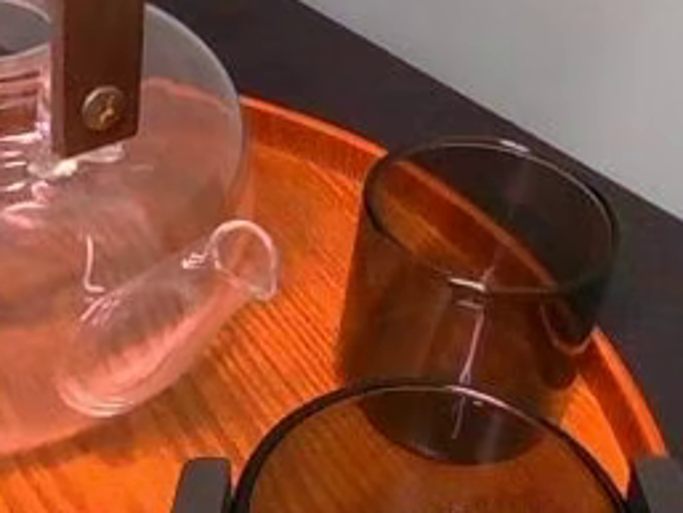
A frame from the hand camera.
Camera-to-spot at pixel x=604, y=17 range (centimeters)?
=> 39.1 cm
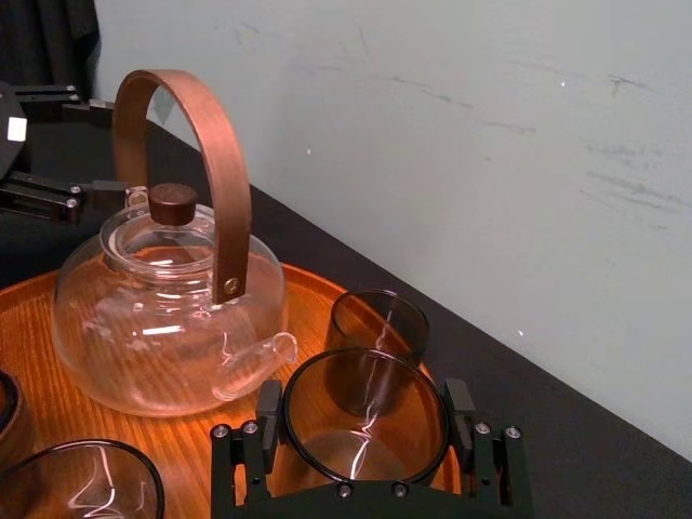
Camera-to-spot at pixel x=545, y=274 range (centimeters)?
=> 34.7 cm
